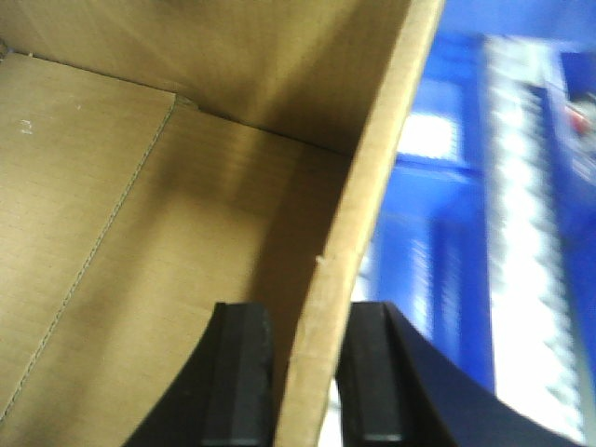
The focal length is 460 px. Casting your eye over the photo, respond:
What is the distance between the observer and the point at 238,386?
3.30 inches

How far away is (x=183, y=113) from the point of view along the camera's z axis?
327 mm

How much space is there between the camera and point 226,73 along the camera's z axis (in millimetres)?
281

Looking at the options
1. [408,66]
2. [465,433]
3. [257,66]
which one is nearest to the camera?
[465,433]

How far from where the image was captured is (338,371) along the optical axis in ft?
0.347

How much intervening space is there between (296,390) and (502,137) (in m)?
0.464

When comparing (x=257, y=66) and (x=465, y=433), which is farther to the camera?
(x=257, y=66)

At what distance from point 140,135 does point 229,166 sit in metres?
0.071

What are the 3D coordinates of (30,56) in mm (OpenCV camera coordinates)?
(-214, -122, 374)

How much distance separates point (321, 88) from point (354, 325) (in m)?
0.186

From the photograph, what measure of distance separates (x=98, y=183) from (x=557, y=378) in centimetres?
35.4

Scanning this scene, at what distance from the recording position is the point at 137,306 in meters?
0.266

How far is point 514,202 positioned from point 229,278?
301 mm

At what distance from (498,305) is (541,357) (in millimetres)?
47

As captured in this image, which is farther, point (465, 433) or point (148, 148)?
point (148, 148)

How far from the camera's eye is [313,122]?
302 mm

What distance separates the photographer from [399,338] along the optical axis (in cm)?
9.5

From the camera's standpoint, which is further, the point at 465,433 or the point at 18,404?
the point at 18,404

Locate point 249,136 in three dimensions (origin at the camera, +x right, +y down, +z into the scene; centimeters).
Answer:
(-3.1, -4.7, 30.2)

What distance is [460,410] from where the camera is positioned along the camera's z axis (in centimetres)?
7.0

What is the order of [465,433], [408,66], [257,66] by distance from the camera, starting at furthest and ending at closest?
[257,66] > [408,66] > [465,433]

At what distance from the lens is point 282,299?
1.032 feet

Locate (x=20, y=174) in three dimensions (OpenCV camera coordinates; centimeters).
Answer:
(-19.1, -2.4, 32.2)
